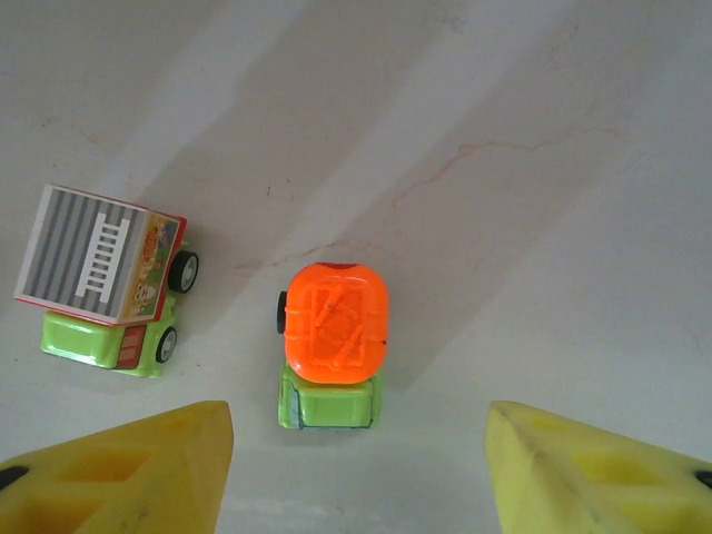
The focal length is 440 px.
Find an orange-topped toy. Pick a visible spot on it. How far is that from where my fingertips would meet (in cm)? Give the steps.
Where the fingertips would meet: at (360, 423), depth ≈ 9.4 cm
Orange-topped toy: at (332, 312), depth ≈ 10.3 cm
Ahead = object depth - fingertip depth = 10.3 - 9.4 = 0.9 cm
Right of the fingertips ≈ -0.6 cm
Down from the fingertips ≈ -2.3 cm
Total distance = sqrt(ahead^2 + right^2 + down^2) = sqrt(0.9^2 + (-0.6)^2 + (-2.3)^2) = 2.5 cm
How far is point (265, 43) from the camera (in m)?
0.14
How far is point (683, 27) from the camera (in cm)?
14.3
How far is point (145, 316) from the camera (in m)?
0.12
